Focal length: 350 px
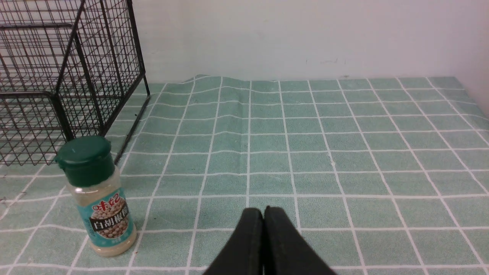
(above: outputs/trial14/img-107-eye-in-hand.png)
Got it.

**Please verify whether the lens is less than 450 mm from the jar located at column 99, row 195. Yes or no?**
yes

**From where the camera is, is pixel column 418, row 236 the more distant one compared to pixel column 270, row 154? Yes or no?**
no

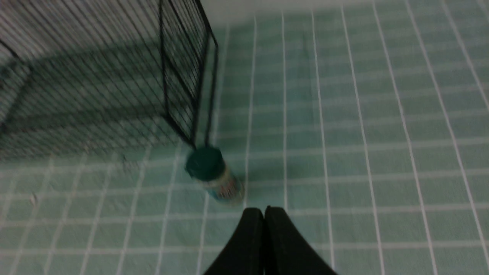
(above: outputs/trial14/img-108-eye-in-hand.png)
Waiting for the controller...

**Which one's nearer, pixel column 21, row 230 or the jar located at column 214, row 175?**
jar located at column 214, row 175

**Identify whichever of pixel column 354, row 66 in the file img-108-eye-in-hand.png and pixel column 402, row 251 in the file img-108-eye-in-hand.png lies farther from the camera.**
pixel column 354, row 66 in the file img-108-eye-in-hand.png

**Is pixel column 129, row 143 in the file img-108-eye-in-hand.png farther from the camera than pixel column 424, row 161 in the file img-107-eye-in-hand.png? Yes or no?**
yes

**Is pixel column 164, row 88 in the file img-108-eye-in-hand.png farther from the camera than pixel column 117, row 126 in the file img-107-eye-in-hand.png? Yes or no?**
no

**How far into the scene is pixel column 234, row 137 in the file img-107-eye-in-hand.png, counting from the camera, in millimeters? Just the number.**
452

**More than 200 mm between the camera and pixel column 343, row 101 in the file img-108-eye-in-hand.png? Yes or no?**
yes

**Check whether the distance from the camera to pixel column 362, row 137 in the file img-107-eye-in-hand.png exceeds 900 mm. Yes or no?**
no

